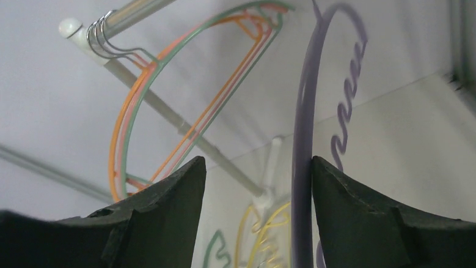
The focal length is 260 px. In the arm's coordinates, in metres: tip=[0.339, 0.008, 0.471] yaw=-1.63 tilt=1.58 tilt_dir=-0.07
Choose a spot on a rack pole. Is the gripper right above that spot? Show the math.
Rack pole: at (113, 65)
Where the gripper would land: below the picture
Gap right in the picture ≈ -0.220 m
Gap up in the picture ≈ 0.217 m
Picture right, in the arm's axes = (cos(yaw), sin(yaw)) = (cos(-1.63), sin(-1.63)) = (-0.059, -0.998)
Picture up, in the arm's axes = (-sin(yaw), cos(yaw)) = (0.998, -0.059)
Move = gap right × picture right + gap up × picture up = -0.220 × (-0.059, -0.998) + 0.217 × (0.998, -0.059) = (0.230, 0.207) m
Goal = tip + move = (0.339, 0.008) + (0.230, 0.207) = (0.569, 0.215) m
Length of the move = √(0.230² + 0.207²) = 0.309 m
Lined up (within 0.02 m)? 0.309 ≥ 0.02, so no
